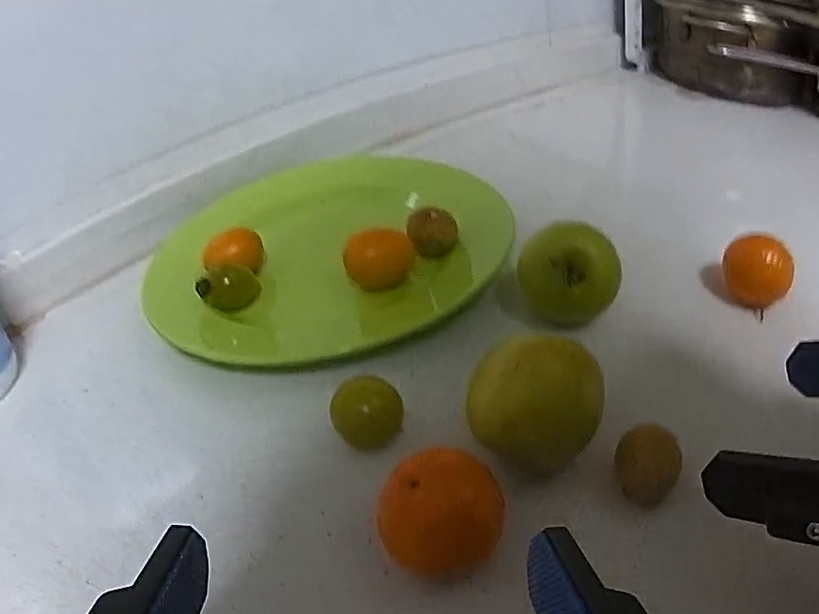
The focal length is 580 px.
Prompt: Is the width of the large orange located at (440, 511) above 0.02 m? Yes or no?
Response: yes

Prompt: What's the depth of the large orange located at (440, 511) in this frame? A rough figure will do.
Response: 17 cm

